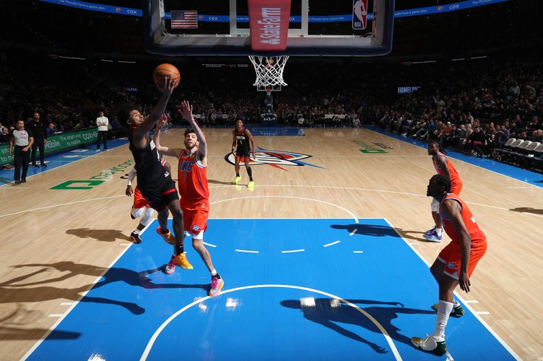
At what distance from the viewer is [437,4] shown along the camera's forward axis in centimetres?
2469

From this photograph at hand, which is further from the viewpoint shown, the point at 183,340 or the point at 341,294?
the point at 341,294

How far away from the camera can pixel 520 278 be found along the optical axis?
15.0 feet

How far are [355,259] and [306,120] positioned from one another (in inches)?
894

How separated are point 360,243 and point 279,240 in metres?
1.20

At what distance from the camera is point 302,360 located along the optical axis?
3.15 meters

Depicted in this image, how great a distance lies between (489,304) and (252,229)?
346cm

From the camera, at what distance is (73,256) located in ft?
17.0

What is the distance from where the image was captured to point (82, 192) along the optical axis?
8695 millimetres

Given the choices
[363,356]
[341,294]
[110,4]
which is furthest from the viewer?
[110,4]

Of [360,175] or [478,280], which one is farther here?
[360,175]

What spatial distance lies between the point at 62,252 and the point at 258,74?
371 inches

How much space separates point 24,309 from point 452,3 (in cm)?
2708

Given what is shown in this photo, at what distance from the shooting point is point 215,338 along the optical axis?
3.40 m

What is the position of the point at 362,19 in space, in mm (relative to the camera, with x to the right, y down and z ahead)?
(1537, -2740, 6418)

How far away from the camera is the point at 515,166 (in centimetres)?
1189

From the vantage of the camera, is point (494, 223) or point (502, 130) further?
point (502, 130)

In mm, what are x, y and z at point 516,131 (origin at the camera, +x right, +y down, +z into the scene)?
(8760, -1750, 13547)

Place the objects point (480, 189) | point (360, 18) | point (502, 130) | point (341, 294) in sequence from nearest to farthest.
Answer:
point (341, 294), point (360, 18), point (480, 189), point (502, 130)

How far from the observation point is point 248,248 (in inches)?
213

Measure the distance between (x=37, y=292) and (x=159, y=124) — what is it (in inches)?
91.5

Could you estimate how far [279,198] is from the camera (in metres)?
8.14

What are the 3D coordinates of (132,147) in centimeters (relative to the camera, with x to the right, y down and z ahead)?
(-136, -33, 371)
